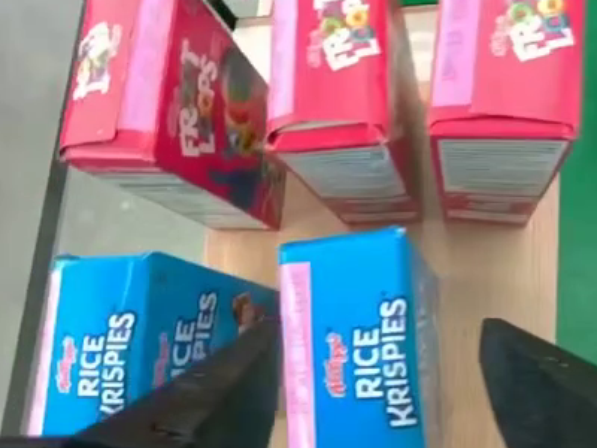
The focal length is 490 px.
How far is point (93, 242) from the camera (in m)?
1.480
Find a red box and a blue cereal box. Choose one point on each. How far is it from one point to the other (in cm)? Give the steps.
Red box: at (508, 57), depth ≈ 13.8 cm
Blue cereal box: at (147, 309), depth ≈ 15.7 cm
Difference across the image ≈ 13.4 cm
Depth difference = 15.7 - 13.8 = 1.9 cm
Straight-line distance = √(difference across the image² + depth difference²) = √(13.4² + 1.9²) = 13.5 cm
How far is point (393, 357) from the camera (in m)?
0.131
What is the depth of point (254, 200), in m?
0.244
